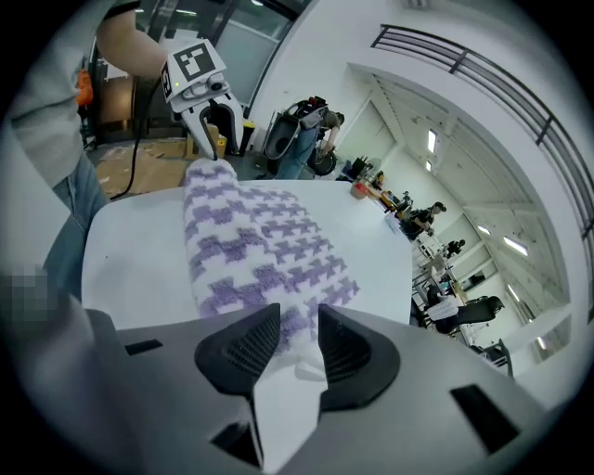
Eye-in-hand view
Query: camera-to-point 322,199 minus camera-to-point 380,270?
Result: roughly 0.111 m
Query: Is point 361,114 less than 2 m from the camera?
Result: no
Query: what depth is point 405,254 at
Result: roughly 0.606 m
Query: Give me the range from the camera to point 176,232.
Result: roughly 0.189 m
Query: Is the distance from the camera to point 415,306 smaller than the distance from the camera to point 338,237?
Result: no
